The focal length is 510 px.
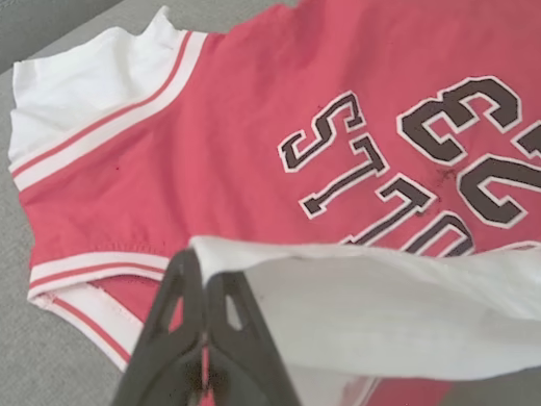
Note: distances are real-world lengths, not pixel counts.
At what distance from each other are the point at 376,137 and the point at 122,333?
0.180 m

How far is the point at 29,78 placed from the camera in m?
0.339

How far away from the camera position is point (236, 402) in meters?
0.073

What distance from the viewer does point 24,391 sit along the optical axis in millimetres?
225

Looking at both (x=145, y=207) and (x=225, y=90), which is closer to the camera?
(x=145, y=207)

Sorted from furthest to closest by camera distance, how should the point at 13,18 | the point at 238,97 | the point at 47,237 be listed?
the point at 13,18 > the point at 238,97 > the point at 47,237

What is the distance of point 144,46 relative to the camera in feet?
1.121

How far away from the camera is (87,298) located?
0.816 feet

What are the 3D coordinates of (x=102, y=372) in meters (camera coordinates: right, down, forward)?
(-0.080, 0.081, 0.232)

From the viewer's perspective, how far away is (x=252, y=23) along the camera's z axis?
323mm

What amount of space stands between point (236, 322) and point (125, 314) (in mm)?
175

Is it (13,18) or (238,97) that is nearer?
(238,97)

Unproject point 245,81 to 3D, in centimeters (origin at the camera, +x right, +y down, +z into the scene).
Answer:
(-1.7, -7.6, 32.1)

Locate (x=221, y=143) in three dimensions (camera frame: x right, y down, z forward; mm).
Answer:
(-29, -35, 300)

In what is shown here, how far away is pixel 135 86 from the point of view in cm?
32.4

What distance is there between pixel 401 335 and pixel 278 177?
6.45 inches

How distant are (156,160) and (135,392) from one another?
231 mm

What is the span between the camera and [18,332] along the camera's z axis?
239 mm

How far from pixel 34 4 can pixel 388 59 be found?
1.099ft

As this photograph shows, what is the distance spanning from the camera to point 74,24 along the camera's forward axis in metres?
0.488

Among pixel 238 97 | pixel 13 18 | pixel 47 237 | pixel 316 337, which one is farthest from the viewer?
pixel 13 18

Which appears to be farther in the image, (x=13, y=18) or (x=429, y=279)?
(x=13, y=18)

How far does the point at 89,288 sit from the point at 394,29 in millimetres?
251
